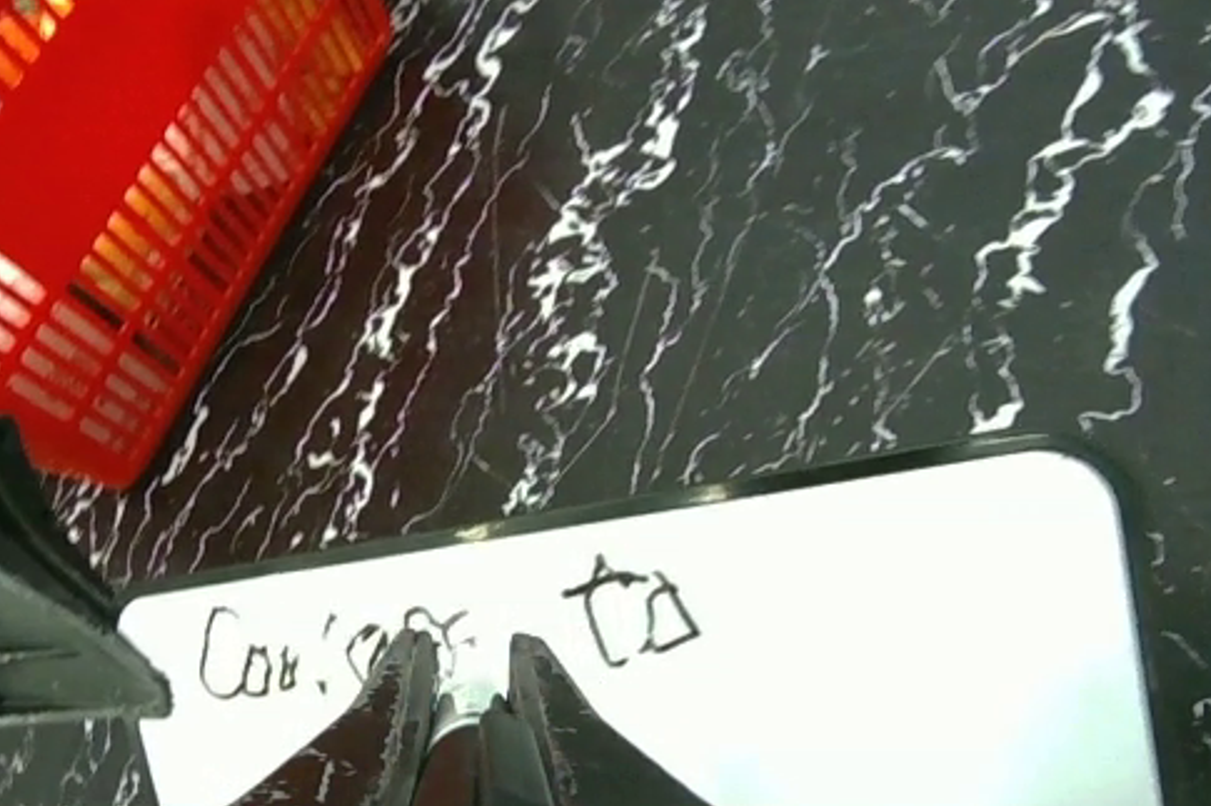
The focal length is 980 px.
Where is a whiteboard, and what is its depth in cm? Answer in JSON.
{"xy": [905, 642], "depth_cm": 23.3}
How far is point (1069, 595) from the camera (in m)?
0.213
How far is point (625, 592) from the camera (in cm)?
25.1
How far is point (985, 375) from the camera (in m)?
0.378
